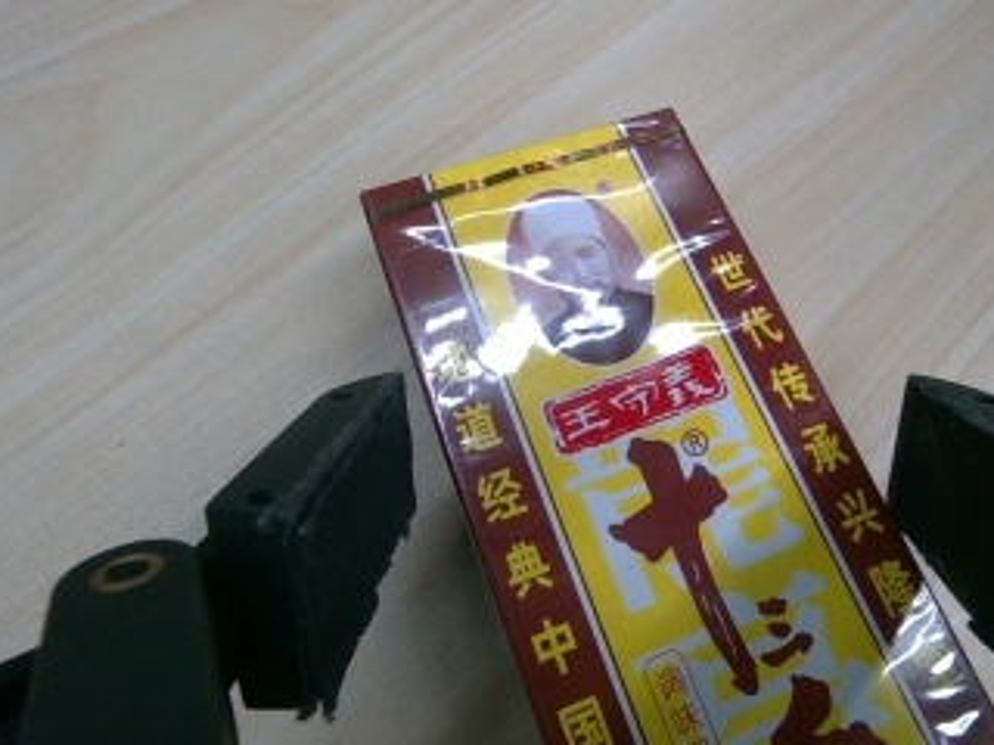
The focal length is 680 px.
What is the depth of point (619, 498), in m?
0.099
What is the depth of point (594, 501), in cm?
9.8
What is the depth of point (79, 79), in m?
0.146
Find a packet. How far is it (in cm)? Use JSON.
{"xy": [719, 609], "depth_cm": 9.3}
